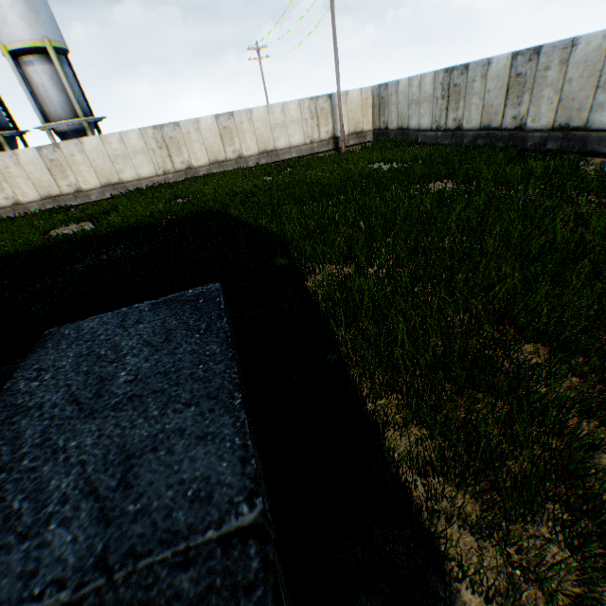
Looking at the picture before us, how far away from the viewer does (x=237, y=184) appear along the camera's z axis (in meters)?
16.0

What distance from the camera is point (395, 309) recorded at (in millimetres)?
4688

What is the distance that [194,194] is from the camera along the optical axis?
53.1 feet

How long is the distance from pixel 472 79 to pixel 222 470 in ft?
64.5

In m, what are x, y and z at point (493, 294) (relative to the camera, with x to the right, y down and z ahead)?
(3.06, -0.13, 4.86)

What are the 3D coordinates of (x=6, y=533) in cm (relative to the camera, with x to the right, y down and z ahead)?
(-242, 188, 247)

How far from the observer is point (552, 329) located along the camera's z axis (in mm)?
3996

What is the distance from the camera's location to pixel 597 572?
7.34 feet

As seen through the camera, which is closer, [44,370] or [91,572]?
[91,572]

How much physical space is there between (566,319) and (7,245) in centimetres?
1838

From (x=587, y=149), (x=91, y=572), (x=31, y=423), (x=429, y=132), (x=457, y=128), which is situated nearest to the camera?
(x=91, y=572)

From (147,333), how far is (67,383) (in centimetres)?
114

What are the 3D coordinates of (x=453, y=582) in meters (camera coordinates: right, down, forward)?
(1.15, 2.14, 2.31)

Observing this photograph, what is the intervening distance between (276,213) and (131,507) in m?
9.25

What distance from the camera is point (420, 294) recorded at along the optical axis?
526 centimetres

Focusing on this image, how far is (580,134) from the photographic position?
11.4 m

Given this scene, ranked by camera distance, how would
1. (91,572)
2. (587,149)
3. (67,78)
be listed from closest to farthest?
(91,572) → (587,149) → (67,78)

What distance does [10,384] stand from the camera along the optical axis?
162 inches

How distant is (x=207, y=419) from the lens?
3111 mm

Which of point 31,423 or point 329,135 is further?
point 329,135

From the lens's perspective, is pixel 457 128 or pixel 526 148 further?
pixel 457 128

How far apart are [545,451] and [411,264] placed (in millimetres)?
4051

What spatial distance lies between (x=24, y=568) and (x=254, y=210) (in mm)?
10109
